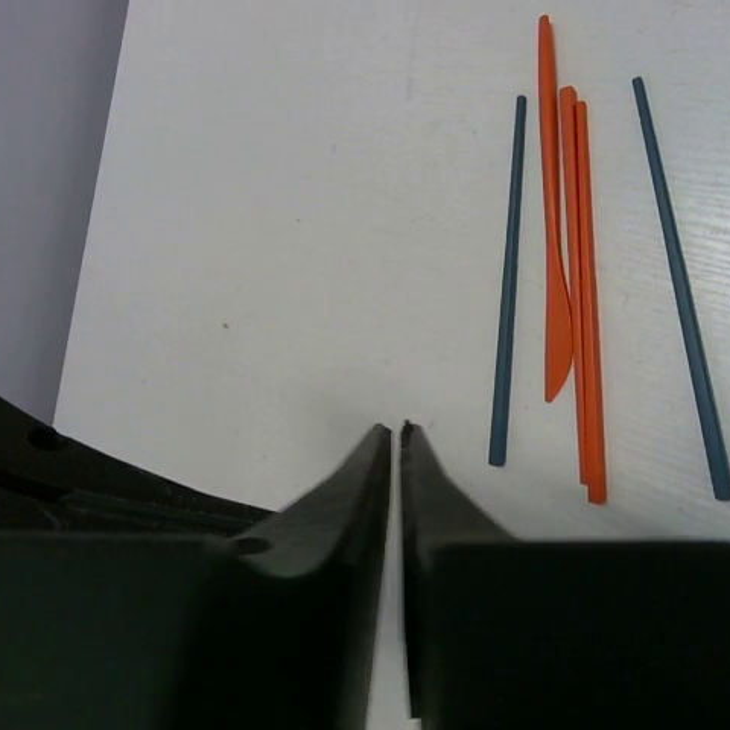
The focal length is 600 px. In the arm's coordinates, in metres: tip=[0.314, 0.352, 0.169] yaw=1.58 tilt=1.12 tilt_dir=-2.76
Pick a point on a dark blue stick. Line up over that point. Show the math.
Dark blue stick: at (717, 455)
Going straight down, the gripper lands at: (610, 439)
Gap right in the image: about 0.045 m
Gap up in the image: about -0.006 m
Image right, in the arm's axes = (cos(yaw), sin(yaw)) = (cos(1.58), sin(1.58)) = (-0.009, 1.000)
Image up, in the arm's axes = (-sin(yaw), cos(yaw)) = (-1.000, -0.009)
Move = gap right * image right + gap up * image up = 0.045 * (-0.009, 1.000) + (-0.006) * (-1.000, -0.009) = (0.006, 0.045) m
New position = tip + move = (0.314, 0.352) + (0.006, 0.045) = (0.320, 0.397) m
Distance to move = sqrt(0.006^2 + 0.045^2) = 0.045 m
Lined up before moving (within 0.02 m)? 0.045 >= 0.02, so no
